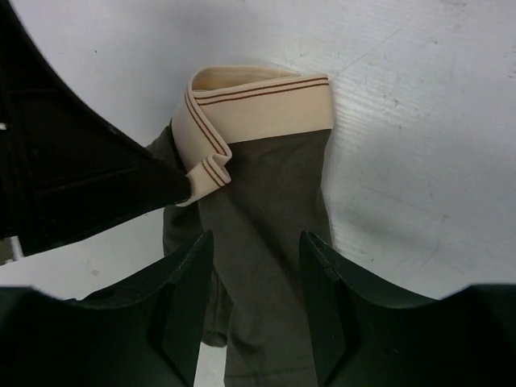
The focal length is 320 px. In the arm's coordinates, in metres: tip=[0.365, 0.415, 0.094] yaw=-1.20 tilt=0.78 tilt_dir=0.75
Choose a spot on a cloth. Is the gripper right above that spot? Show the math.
Cloth: pixel (251, 126)
Going straight down, the gripper lands at: (287, 210)
Offset right in the image: about -0.020 m
Offset up in the image: about 0.056 m
Image right, in the arm's axes = (cos(yaw), sin(yaw)) = (cos(-1.20), sin(-1.20)) = (0.362, -0.932)
Image up, in the arm's axes = (-sin(yaw), cos(yaw)) = (0.932, 0.362)
Move = offset right * image right + offset up * image up = -0.020 * (0.362, -0.932) + 0.056 * (0.932, 0.362) = (0.045, 0.039) m
Target = tip + move = (0.365, 0.415) + (0.045, 0.039) = (0.410, 0.454) m
Length of the move = sqrt(0.045^2 + 0.039^2) = 0.060 m
Lined up (within 0.02 m)? 0.060 >= 0.02, so no
